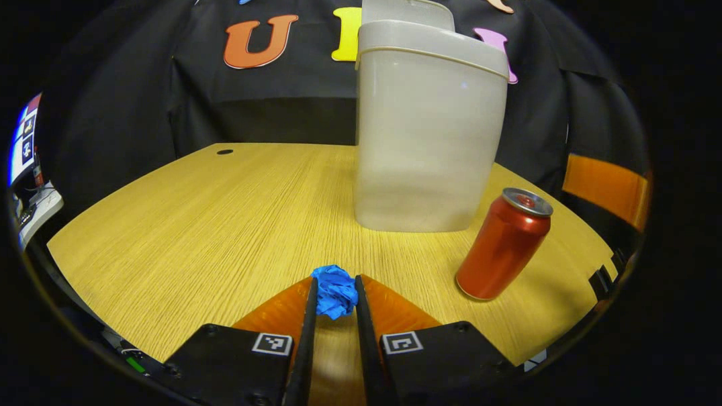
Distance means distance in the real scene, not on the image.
Pixel <240, 128> and pixel <264, 229>: distance? Round it.
60 centimeters
What distance separates pixel <260, 234> from pixel <460, 283>? Round it.
23 centimeters
Is it pixel <240, 128> or pixel <260, 234> that's farther from the camera?
Pixel <240, 128>
Straight-line distance, pixel <257, 239> to pixel <248, 101>? Round it.
63 centimeters
what is distance of pixel <460, 283> to the camera
Round it.
18 centimeters
Does pixel <248, 101> appear deeper in the image than pixel <257, 239>? (yes/no)
Yes
